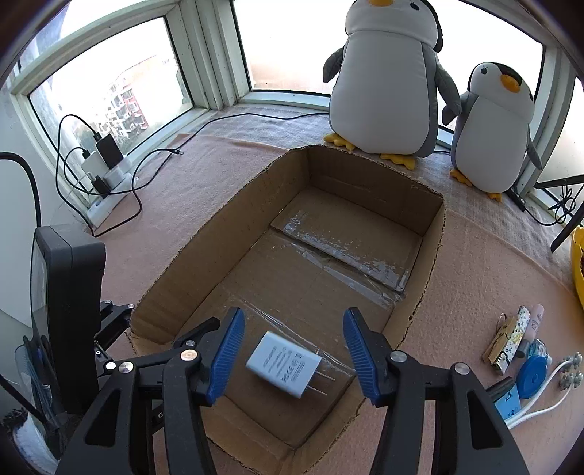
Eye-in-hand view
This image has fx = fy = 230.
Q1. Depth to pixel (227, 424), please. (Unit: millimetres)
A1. 124

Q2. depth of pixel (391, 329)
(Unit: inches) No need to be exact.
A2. 6

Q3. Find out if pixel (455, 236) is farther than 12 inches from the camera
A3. Nope

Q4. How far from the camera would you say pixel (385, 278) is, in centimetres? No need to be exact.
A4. 20

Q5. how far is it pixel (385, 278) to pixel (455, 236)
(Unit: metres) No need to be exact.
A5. 0.12

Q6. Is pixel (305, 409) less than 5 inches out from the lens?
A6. Nope

